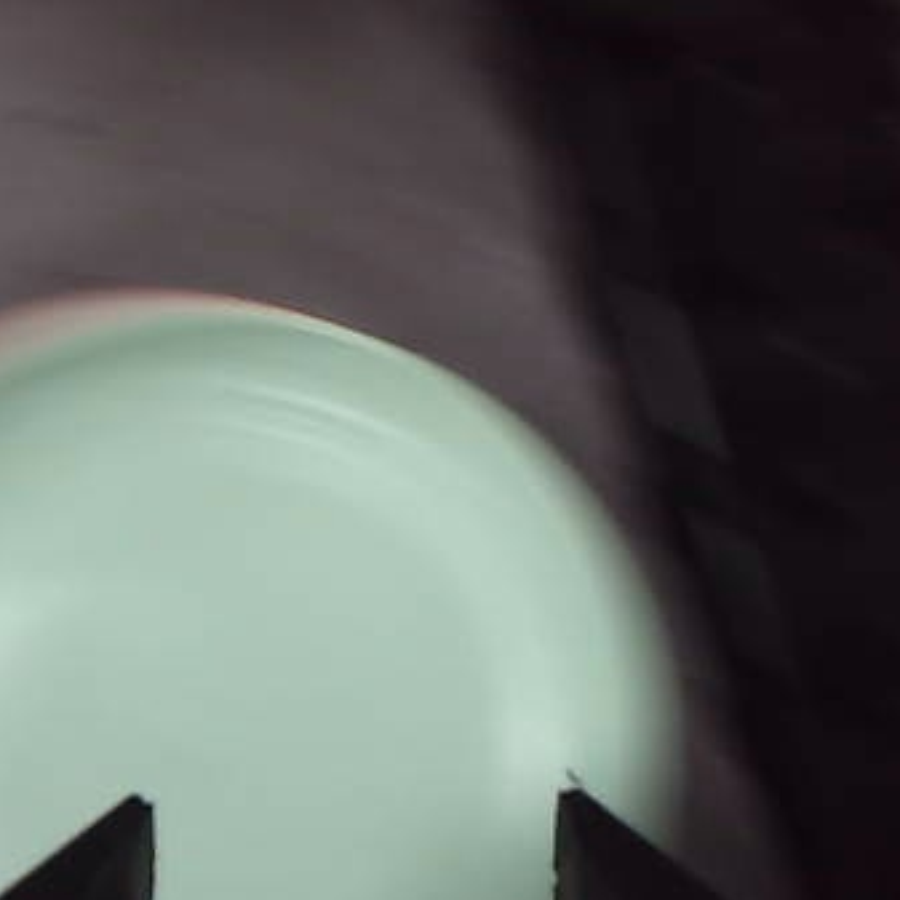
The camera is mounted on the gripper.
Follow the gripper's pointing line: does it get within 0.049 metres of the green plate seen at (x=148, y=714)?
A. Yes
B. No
B.
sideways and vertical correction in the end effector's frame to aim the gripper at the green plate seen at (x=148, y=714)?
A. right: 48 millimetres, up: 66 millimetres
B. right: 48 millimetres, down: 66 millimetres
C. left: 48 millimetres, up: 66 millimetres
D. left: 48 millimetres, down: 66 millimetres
D.
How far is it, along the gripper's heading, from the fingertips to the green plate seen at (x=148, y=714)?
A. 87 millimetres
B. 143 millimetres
B.
